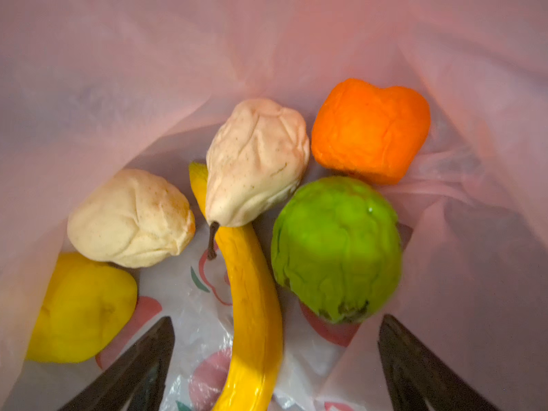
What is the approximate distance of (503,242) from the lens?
14.2cm

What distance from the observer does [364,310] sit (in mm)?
101

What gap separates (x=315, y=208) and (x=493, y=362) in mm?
129

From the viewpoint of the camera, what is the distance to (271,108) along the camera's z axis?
0.140 meters

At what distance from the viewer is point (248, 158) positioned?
127 mm

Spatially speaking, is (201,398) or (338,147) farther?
(201,398)

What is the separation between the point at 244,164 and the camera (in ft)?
0.415

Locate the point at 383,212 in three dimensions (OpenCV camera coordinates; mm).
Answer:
(50, 3, 105)

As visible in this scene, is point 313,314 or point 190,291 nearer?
point 313,314

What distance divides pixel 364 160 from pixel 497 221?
0.098 m

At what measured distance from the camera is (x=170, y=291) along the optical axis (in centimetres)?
18.5

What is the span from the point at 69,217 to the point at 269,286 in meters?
0.140

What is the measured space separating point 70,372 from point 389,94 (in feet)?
0.972

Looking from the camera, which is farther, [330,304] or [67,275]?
[67,275]

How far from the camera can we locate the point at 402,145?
0.123m

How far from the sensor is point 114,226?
147 mm

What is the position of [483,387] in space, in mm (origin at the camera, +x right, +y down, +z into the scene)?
(113, 92, 127)

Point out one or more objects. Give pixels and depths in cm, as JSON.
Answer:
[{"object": "green ball", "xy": [336, 245], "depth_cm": 10.1}, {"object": "banana", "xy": [250, 284], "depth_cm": 14.6}]
